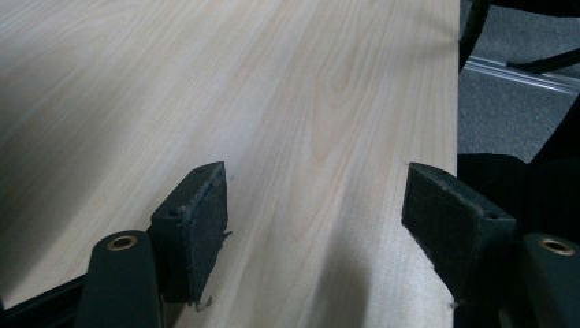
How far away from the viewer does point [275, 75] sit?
about 18.6 centimeters
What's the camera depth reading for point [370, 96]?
about 17.9 centimeters
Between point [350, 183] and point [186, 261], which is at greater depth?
point [350, 183]
